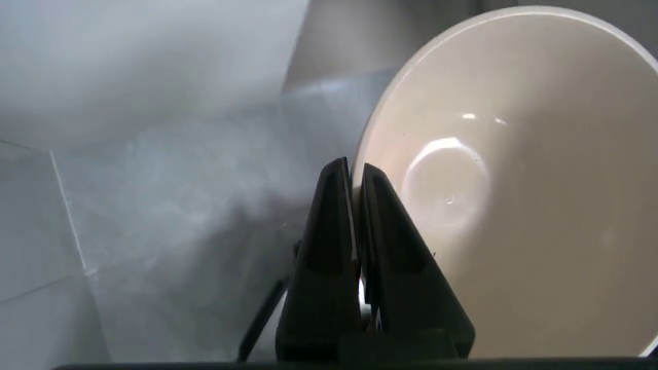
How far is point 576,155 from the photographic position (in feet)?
0.50

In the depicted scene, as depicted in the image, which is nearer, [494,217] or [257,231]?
[494,217]

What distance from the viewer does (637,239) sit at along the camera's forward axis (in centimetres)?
13.7

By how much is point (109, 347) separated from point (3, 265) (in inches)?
11.13

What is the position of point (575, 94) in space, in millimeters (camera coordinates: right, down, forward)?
(105, -40, 138)

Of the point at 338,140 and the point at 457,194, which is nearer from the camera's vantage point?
the point at 457,194

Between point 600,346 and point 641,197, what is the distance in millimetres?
64

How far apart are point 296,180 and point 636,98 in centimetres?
63.7

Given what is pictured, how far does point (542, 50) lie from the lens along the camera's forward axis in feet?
0.41

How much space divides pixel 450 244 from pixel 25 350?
1.879 ft

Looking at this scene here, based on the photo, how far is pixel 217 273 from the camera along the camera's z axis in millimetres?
689

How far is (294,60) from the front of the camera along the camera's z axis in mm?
610

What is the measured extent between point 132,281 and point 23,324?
20.2cm

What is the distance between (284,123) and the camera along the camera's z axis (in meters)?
0.73

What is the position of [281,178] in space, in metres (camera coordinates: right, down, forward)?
(-0.099, -0.023, 0.727)

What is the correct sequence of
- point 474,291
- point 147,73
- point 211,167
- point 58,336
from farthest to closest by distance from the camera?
point 211,167 → point 58,336 → point 147,73 → point 474,291

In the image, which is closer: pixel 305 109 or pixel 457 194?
pixel 457 194

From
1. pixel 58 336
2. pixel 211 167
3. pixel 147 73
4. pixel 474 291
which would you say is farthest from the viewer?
pixel 211 167

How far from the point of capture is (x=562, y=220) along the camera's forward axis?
157mm

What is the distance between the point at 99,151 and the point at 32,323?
0.32 meters

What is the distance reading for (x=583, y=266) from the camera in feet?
0.49

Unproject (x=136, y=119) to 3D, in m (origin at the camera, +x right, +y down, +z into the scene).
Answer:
(-0.285, -0.104, 0.495)

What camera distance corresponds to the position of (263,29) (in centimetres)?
35.3
